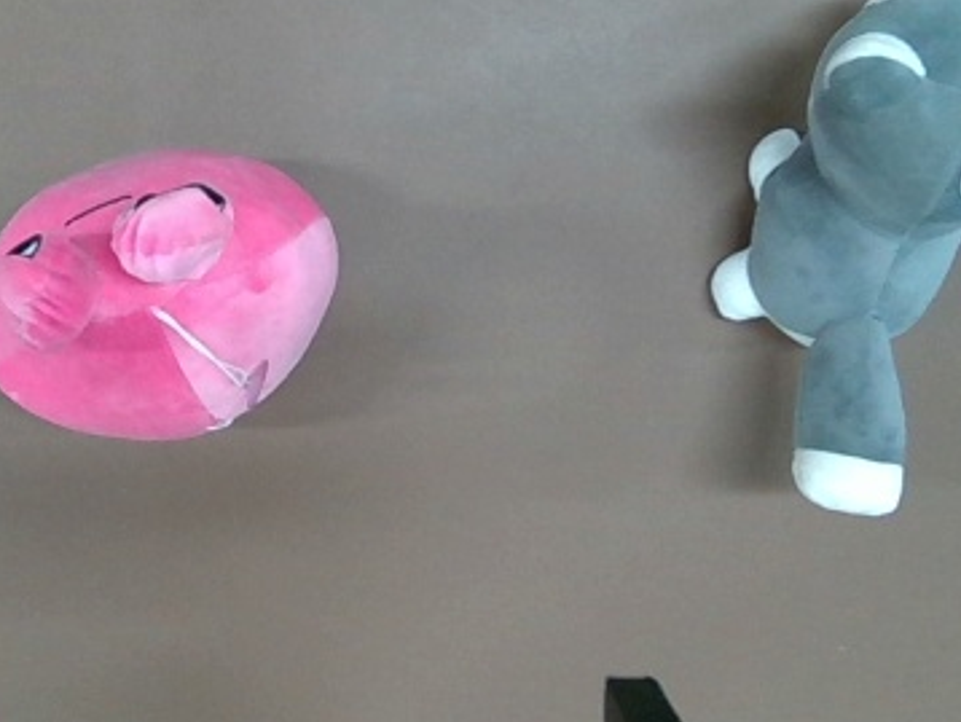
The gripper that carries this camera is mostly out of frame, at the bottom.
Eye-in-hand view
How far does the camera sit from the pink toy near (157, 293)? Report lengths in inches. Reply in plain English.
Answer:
The camera is 18.4 in from the pink toy near (157, 293).
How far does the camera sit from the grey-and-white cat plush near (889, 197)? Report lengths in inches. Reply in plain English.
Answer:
The camera is 19.0 in from the grey-and-white cat plush near (889, 197).
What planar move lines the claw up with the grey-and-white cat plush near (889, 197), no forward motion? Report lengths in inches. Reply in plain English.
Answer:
Shift it 10.1 in to the right and 3.1 in up.
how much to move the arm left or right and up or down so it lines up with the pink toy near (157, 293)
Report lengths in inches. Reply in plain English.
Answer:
Translate 3.2 in to the left and 1.4 in up.
